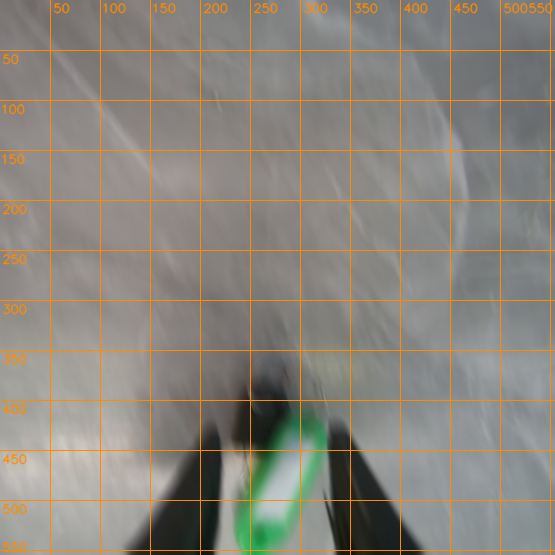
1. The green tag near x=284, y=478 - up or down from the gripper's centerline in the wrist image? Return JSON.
{"estimate": "down"}
